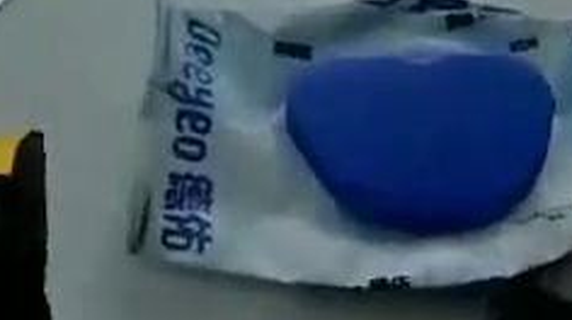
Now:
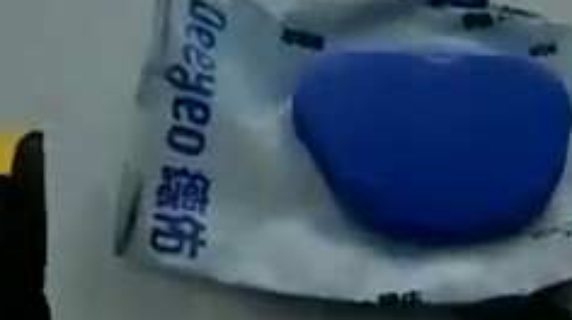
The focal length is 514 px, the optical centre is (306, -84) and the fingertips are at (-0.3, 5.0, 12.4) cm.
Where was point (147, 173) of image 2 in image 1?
[155, 180]
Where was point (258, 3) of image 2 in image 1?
[249, 21]
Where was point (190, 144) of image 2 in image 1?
[193, 151]
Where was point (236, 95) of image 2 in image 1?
[233, 105]
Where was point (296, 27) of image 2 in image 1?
[287, 39]
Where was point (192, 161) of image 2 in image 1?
[196, 166]
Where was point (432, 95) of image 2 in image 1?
[417, 96]
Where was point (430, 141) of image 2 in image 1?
[414, 138]
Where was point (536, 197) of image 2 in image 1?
[520, 185]
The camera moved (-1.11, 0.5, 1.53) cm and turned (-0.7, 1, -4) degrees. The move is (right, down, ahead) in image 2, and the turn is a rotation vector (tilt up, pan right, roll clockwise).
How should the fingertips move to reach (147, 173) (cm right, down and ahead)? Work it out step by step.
In image 1: (155, 180)
Lens distortion: too large to triangulate
Depth ≈ 13.2 cm
Right of the camera ≈ -4.7 cm
Down from the camera ≈ 7.5 cm
Offset = (right, down, depth) − fingertips = (-4.7, 7.5, 13.2) − (-0.3, 5.0, 12.4) = (-4.4, 2.5, 0.8) cm
Between the fingers? no
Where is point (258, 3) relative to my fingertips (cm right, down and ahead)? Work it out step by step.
In image 1: (249, 21)
Lens distortion: small
Without the rotation = (249, 21) rotated by (0.7, -1, 4) degrees = (233, 10)
Parallax in x = 233 − 258 = -25 px
Pixels from centre = 233 − 306 = -73 px
Depth = (focal length × move right − pixels from centre × move ahead) / parallax = (514 × (-1.11) − (-73) × 1.53) / (-25) = (-570.54 − (-111.69)) / (-25) = -458.85 / (-25) = 18.4 cm
Right of the camera = (x − centre x) × depth / focal length = (258 − 306) × 18.4 / 514 = -1.7 cm
Down from the camera = (y − centre y) × depth / focal length = (3 − (-84)) × 18.4 / 514 = 3.1 cm
Offset = (right, down, depth) − fingertips = (-1.7, 3.1, 18.4) − (-0.3, 5.0, 12.4) = (-1.4, -1.9, 6.0) cm
Between the fingers? no
